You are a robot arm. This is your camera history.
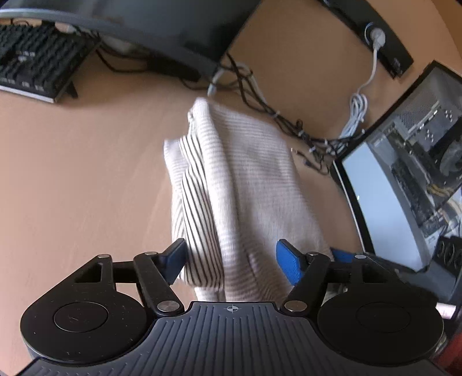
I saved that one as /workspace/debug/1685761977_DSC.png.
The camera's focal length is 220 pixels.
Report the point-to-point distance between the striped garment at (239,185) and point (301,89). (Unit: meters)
0.38
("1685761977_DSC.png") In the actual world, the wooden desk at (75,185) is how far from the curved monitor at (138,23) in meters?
0.20
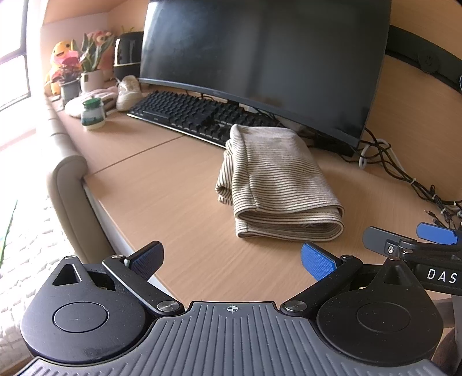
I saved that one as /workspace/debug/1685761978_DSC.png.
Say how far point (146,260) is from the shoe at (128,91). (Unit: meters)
0.68
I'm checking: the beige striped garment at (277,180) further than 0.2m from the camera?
yes
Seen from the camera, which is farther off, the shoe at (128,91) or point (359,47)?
shoe at (128,91)
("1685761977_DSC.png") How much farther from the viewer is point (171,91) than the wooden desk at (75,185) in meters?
0.17
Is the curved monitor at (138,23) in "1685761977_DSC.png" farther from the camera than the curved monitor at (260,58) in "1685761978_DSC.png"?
no
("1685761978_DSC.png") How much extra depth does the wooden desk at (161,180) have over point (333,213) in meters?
0.10
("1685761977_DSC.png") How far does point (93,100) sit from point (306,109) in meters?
0.44
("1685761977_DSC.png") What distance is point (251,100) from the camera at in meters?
0.44
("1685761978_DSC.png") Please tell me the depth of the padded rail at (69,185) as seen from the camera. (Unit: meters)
0.32
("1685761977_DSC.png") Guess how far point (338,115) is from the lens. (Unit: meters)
0.47
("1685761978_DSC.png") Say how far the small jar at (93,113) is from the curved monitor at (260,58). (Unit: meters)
0.45
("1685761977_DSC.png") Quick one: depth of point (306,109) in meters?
0.47
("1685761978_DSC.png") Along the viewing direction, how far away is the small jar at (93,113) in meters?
0.49
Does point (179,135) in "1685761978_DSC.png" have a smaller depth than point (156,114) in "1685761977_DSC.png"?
no
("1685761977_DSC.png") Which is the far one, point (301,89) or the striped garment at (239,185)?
point (301,89)
